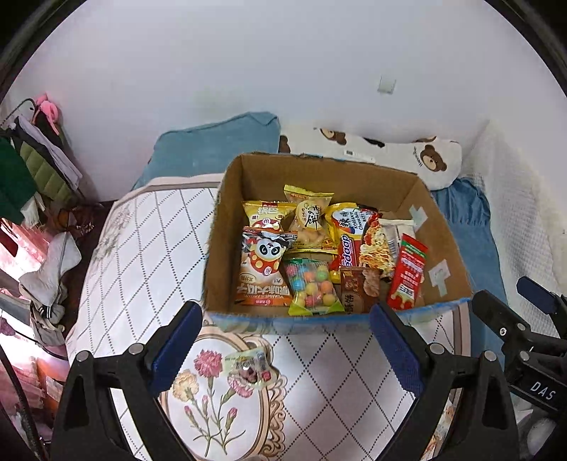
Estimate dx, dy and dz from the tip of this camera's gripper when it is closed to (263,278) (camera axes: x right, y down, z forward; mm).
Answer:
(-23, 10, 124)

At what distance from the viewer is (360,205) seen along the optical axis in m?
0.350

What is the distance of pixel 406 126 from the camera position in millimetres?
817

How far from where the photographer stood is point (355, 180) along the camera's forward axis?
323 millimetres

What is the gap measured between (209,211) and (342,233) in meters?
0.214

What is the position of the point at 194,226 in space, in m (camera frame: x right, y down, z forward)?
(-0.142, -0.022, 0.330)

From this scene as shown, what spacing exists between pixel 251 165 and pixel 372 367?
12.94 inches

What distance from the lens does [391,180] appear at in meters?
0.320

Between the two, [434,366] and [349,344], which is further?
[349,344]

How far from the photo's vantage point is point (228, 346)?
0.247 metres

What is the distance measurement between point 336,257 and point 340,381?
170mm

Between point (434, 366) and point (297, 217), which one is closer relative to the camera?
point (434, 366)

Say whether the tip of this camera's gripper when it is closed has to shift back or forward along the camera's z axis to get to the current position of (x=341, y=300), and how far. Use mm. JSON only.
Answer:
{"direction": "forward", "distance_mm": 130}

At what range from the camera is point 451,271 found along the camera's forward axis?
0.750ft

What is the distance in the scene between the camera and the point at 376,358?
23.6 cm

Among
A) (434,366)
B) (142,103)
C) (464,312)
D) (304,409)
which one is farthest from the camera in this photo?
(142,103)

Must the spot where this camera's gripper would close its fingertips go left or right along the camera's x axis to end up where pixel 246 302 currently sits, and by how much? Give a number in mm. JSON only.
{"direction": "left", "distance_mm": 45}

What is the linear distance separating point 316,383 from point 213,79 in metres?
0.965

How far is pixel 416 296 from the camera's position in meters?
0.260

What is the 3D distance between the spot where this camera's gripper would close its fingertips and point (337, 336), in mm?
167

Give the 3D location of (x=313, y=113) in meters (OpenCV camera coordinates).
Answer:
(0.128, -0.529, 0.796)

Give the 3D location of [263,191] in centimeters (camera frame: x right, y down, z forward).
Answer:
(-3.2, -7.8, 34.5)

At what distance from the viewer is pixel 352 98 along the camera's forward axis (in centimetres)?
72.9

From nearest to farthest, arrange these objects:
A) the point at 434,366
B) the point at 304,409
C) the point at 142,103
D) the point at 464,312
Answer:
the point at 434,366 → the point at 304,409 → the point at 464,312 → the point at 142,103

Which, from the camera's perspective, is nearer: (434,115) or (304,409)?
(304,409)

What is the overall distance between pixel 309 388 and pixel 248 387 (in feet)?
0.247

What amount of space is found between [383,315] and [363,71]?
905 millimetres
